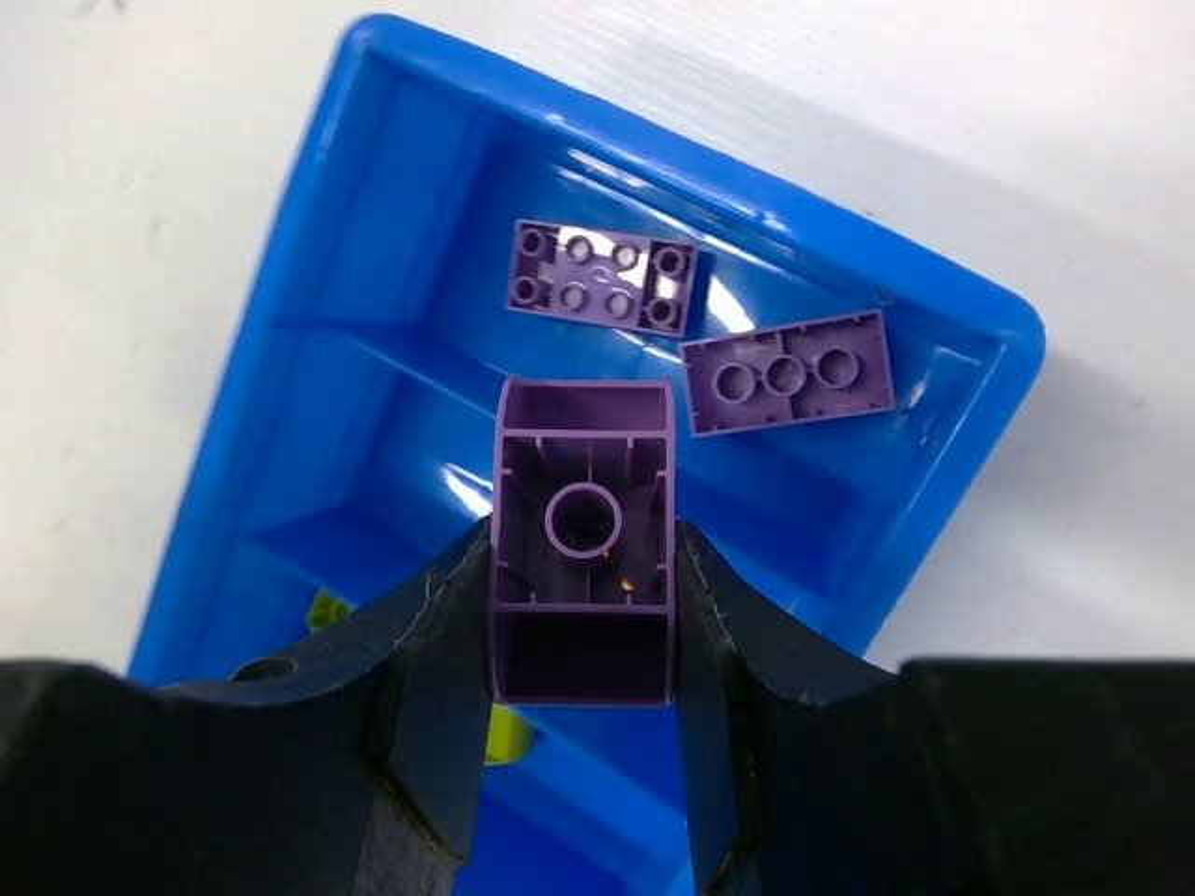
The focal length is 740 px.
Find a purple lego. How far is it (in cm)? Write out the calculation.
Pixel: (583, 607)
Edges: (580, 702), (587, 381)
Size in the image = √((587 − 580)² + (702 − 381)²) = 321 px
Physical size ≈ 5.8 cm
Distance from the camera = focal length × physical size ÷ size in the image = 740 × 5.8 ÷ 321 = 13.4 cm
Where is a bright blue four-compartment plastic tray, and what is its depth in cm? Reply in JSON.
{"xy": [342, 465], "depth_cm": 29.0}
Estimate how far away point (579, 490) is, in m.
0.13
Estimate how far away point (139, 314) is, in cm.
33.3
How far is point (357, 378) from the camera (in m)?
0.27
